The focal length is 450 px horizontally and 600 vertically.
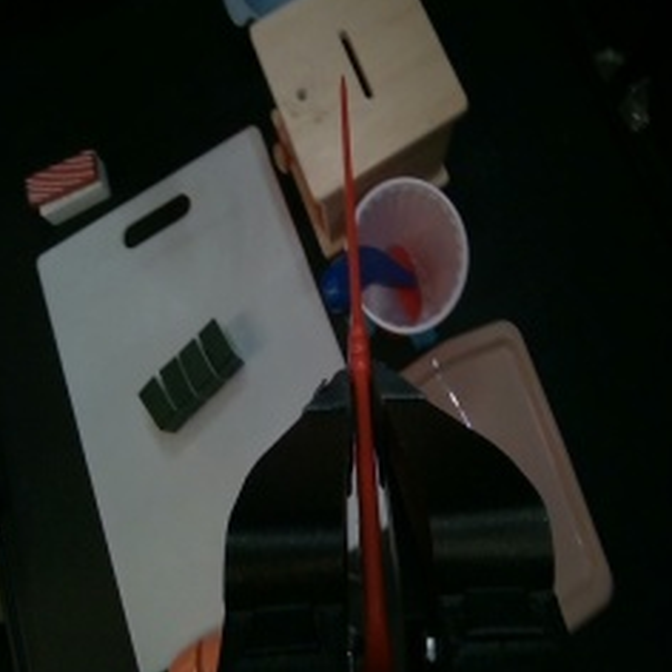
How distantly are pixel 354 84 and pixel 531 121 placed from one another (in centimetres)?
23.2

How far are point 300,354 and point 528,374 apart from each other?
0.230 m

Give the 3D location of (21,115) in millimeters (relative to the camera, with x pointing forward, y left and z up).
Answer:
(573, 406, 213)

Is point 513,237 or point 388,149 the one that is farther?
point 513,237

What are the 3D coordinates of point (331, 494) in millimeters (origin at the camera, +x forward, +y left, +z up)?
(79, 1, -21)

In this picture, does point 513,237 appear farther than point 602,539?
Yes

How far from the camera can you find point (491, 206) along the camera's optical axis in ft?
1.602

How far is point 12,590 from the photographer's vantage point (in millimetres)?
437

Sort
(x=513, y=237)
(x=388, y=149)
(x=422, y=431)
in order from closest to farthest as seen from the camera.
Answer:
(x=422, y=431) < (x=388, y=149) < (x=513, y=237)

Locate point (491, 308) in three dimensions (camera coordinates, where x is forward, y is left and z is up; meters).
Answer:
(0.463, -0.162, 0.021)

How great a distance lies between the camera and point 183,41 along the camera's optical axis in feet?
1.895

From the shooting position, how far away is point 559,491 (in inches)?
16.41

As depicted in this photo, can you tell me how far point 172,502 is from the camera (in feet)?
1.460

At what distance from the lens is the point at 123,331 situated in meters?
0.493

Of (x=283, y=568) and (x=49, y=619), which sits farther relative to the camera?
(x=49, y=619)

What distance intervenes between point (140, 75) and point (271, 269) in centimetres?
27.7

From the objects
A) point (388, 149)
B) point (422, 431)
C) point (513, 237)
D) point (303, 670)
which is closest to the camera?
point (303, 670)

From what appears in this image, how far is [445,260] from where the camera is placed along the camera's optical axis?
38.6cm

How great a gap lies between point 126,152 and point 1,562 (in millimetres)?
363

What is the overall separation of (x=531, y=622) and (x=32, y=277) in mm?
598

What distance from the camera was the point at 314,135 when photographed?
39.8 centimetres

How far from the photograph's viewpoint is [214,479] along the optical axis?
1.466ft
